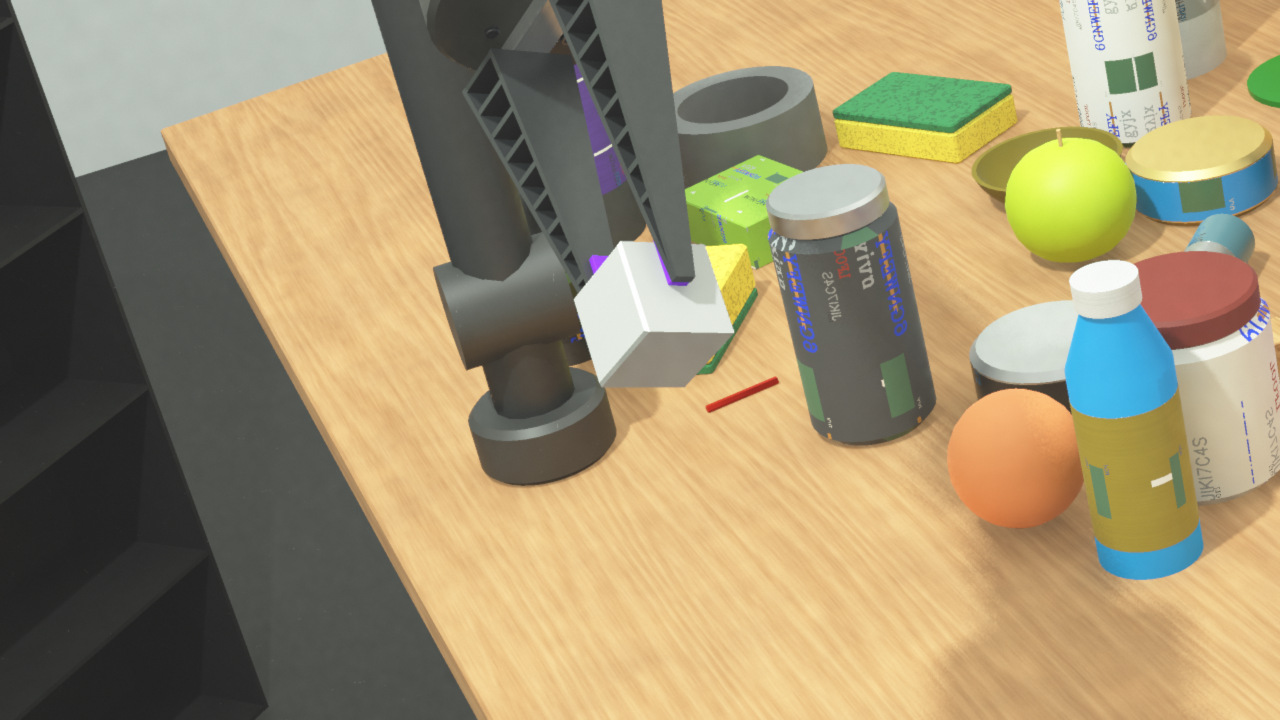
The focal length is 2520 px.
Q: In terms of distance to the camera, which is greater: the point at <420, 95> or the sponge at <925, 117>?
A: The sponge at <925, 117>, it's more distant.
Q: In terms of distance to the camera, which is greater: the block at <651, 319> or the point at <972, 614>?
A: The point at <972, 614>, it's more distant.
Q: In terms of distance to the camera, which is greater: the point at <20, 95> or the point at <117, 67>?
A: The point at <117, 67>, it's more distant.
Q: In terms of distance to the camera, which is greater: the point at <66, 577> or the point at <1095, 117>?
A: The point at <66, 577>, it's more distant.
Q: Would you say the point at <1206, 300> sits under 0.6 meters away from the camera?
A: no
